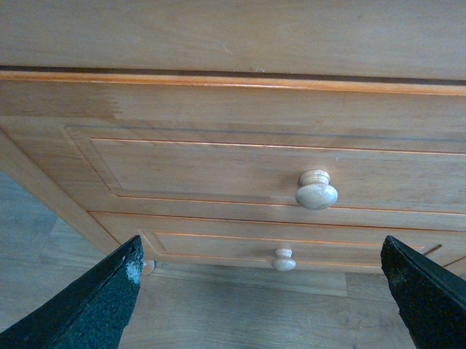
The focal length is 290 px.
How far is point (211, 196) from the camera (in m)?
0.21
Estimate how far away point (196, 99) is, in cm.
13.6
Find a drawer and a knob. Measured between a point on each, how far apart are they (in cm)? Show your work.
Drawer: at (173, 239), depth ≈ 30.5 cm
Knob: at (314, 195), depth ≈ 16.9 cm
Offset across the image ≈ 12.3 cm
Depth offset = 30.5 - 16.9 = 13.6 cm
Total distance = √(offset across the image² + depth offset²) = √(12.3² + 13.6²) = 18.3 cm
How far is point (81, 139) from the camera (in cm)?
16.9
